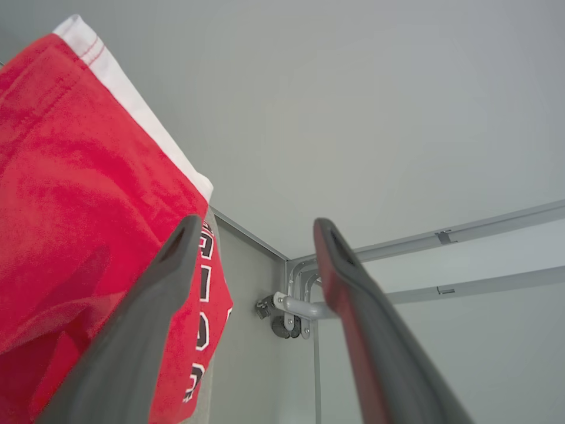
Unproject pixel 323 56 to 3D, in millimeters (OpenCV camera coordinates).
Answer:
(55, -208, 387)

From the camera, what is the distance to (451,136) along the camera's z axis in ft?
1.609

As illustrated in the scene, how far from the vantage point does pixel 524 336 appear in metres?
0.604

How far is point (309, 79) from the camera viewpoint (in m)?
0.411

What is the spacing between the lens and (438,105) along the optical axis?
44.3 centimetres

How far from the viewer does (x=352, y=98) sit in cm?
43.8

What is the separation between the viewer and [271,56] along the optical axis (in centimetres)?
38.3

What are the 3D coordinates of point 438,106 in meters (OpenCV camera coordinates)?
(0.231, -0.158, 0.444)

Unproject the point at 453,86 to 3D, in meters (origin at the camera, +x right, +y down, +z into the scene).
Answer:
(0.240, -0.177, 0.420)

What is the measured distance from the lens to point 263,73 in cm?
40.3

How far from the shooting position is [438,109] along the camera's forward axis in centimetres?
44.9

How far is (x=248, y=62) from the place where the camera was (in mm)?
390
